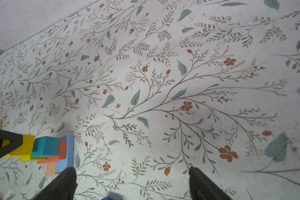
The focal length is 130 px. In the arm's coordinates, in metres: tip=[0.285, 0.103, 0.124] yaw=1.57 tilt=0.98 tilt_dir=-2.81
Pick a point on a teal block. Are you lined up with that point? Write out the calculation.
Teal block: at (45, 146)
Where the gripper would land if lowered vertically: (165, 170)
Error right in the image ≈ -0.183 m
Error up in the image ≈ 0.033 m
Image right, in the arm's axes = (cos(yaw), sin(yaw)) = (cos(1.57), sin(1.57)) = (0.001, 1.000)
Image up, in the arm's axes = (-sin(yaw), cos(yaw)) = (-1.000, 0.001)
Move = error right × image right + error up × image up = -0.183 × (0.001, 1.000) + 0.033 × (-1.000, 0.001) = (-0.033, -0.183) m
Goal = tip + move = (0.285, 0.103) + (-0.033, -0.183) = (0.252, -0.080) m
Length of the move = √((-0.033)² + (-0.183)²) = 0.186 m
Lined up (within 0.02 m)? 0.186 ≥ 0.02, so no
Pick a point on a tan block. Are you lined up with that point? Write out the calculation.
Tan block: at (50, 169)
Where the gripper would land if lowered vertically: (165, 170)
Error right in the image ≈ -0.217 m
Error up in the image ≈ 0.000 m
Image right, in the arm's axes = (cos(yaw), sin(yaw)) = (cos(1.57), sin(1.57)) = (0.001, 1.000)
Image up, in the arm's axes = (-sin(yaw), cos(yaw)) = (-1.000, 0.001)
Move = error right × image right + error up × image up = -0.217 × (0.001, 1.000) + 0.000 × (-1.000, 0.001) = (0.000, -0.217) m
Goal = tip + move = (0.285, 0.103) + (0.000, -0.217) = (0.285, -0.114) m
Length of the move = √(0.000² + (-0.217)²) = 0.217 m
Lined up (within 0.02 m)? 0.217 ≥ 0.02, so no
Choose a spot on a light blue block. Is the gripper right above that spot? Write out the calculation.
Light blue block: at (67, 152)
Where the gripper would land if lowered vertically: (165, 170)
Error right in the image ≈ -0.180 m
Error up in the image ≈ 0.027 m
Image right, in the arm's axes = (cos(yaw), sin(yaw)) = (cos(1.57), sin(1.57)) = (0.001, 1.000)
Image up, in the arm's axes = (-sin(yaw), cos(yaw)) = (-1.000, 0.001)
Move = error right × image right + error up × image up = -0.180 × (0.001, 1.000) + 0.027 × (-1.000, 0.001) = (-0.027, -0.180) m
Goal = tip + move = (0.285, 0.103) + (-0.027, -0.180) = (0.258, -0.077) m
Length of the move = √((-0.027)² + (-0.180)²) = 0.182 m
Lined up (within 0.02 m)? 0.182 ≥ 0.02, so no
